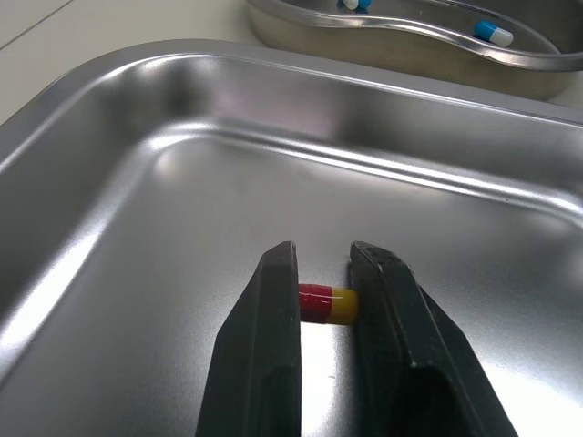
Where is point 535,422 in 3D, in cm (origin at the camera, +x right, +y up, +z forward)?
(5.6, -4.7, 8.3)

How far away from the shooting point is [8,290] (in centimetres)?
8.2

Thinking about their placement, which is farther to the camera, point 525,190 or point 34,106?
point 525,190

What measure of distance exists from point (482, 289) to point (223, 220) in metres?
0.078

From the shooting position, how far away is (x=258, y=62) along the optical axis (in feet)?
0.391

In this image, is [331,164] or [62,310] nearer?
[62,310]

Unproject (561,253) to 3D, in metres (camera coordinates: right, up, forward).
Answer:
(0.084, -0.011, 0.112)

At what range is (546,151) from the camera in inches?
4.57

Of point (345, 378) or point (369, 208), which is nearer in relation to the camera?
point (345, 378)

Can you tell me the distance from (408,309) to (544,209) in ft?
0.270

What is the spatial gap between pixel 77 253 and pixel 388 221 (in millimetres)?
91

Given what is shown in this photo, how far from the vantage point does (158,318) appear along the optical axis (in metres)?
0.090

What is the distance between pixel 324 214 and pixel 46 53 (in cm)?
14.6

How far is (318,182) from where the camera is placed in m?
0.122

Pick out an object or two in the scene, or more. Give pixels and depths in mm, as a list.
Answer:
- red-yellow capsule (327, 305): 91 mm
- tray (138, 182): 114 mm

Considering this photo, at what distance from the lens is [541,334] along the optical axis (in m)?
0.095

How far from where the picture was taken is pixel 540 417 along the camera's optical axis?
0.084m

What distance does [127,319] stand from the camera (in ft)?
0.294
